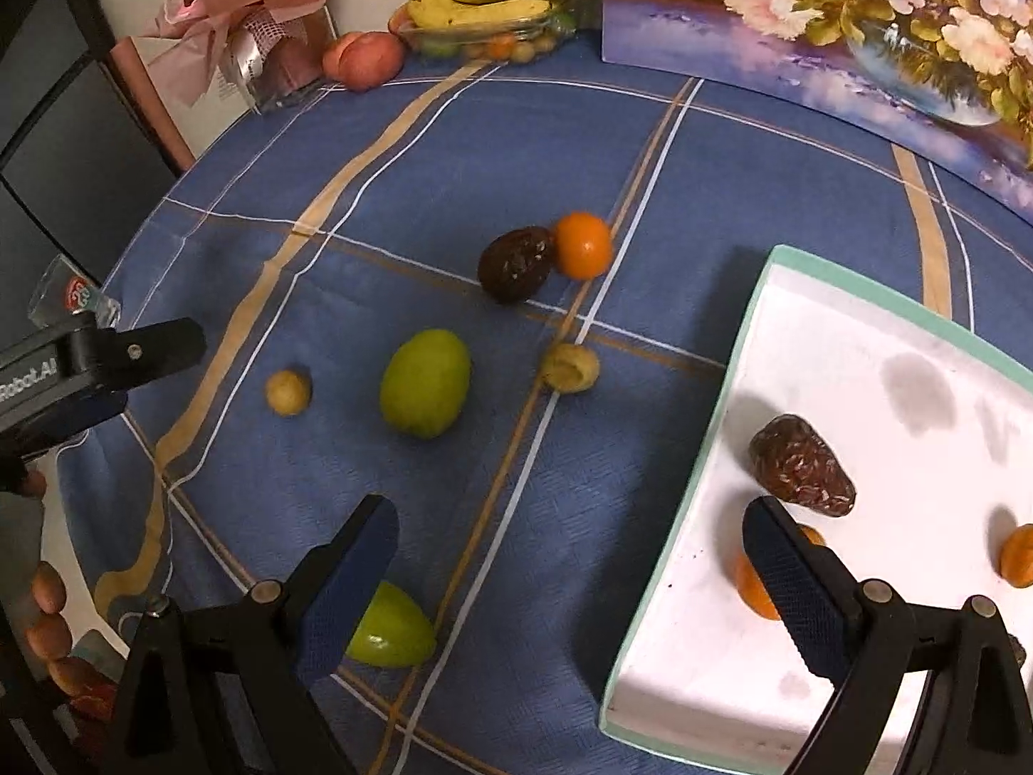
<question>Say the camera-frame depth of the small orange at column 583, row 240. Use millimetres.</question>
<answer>207 millimetres, roughly.</answer>
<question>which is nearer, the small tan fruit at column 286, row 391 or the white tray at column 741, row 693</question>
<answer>The white tray, it seems.</answer>
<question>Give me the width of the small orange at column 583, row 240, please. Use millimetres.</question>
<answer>Roughly 28 millimetres.</answer>
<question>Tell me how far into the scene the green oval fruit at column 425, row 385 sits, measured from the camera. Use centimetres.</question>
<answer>Roughly 17.6 centimetres from the viewpoint.</answer>
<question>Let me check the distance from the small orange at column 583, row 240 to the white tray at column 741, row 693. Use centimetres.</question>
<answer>The distance is about 22.0 centimetres.</answer>
